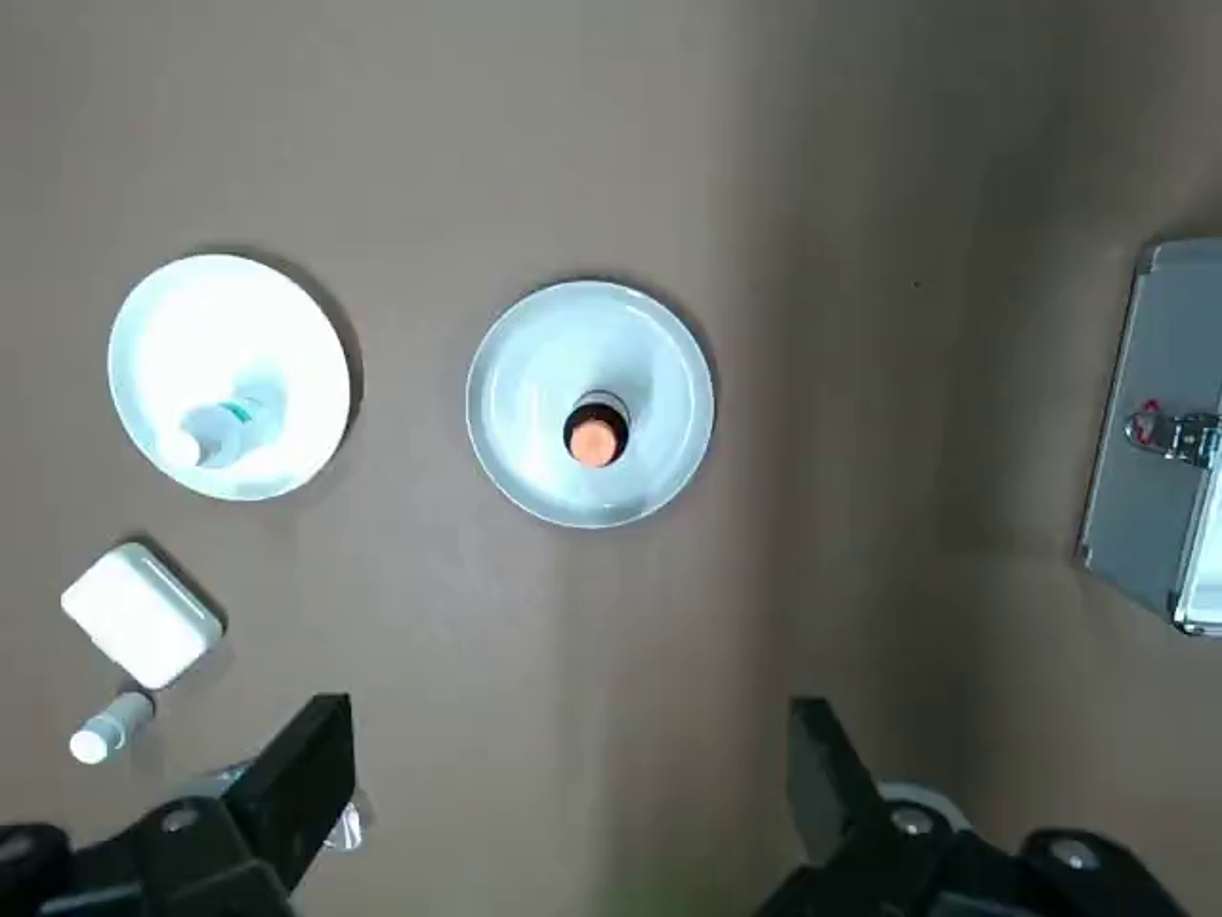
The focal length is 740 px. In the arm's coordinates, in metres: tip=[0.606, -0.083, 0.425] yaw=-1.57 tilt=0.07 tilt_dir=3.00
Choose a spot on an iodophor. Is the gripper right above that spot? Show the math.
Iodophor: at (596, 434)
Spot straight below the gripper: (615, 448)
Gap right in the image: about -0.012 m
Gap up in the image: about 0.009 m
Image right, in the arm's axes = (cos(yaw), sin(yaw)) = (cos(-1.57), sin(-1.57)) = (0.001, -1.000)
Image up, in the arm's axes = (-sin(yaw), cos(yaw)) = (1.000, 0.001)
Move = gap right * image right + gap up * image up = -0.012 * (0.001, -1.000) + 0.009 * (1.000, 0.001) = (0.009, 0.012) m
Target = tip + move = (0.606, -0.083) + (0.009, 0.012) = (0.615, -0.071) m
Length of the move = sqrt(0.009^2 + 0.012^2) = 0.015 m
Lined up (within 0.02 m)? 0.015 < 0.02, so yes
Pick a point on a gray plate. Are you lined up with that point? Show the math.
Gray plate: at (657, 363)
Spot straight below the gripper: (615, 448)
Gap right in the image: about 0.029 m
Gap up in the image: about 0.048 m
Image right, in the arm's axes = (cos(yaw), sin(yaw)) = (cos(-1.57), sin(-1.57)) = (0.001, -1.000)
Image up, in the arm's axes = (-sin(yaw), cos(yaw)) = (1.000, 0.001)
Move = gap right * image right + gap up * image up = 0.029 * (0.001, -1.000) + 0.048 * (1.000, 0.001) = (0.048, -0.029) m
Target = tip + move = (0.606, -0.083) + (0.048, -0.029) = (0.654, -0.112) m
Length of the move = sqrt(0.048^2 + (-0.029)^2) = 0.056 m
Lined up (within 0.02 m)? 0.056 >= 0.02, so no
